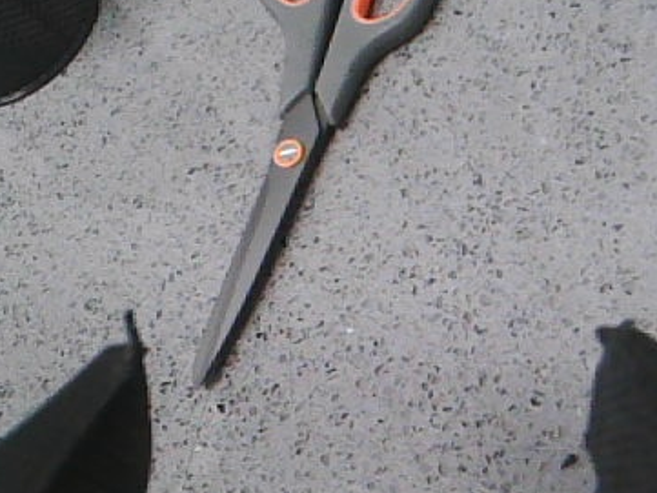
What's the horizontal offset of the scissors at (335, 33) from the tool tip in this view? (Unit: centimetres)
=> That's 1.2 cm left.
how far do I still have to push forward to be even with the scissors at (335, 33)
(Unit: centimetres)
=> The scissors at (335, 33) is 21.6 cm ahead.
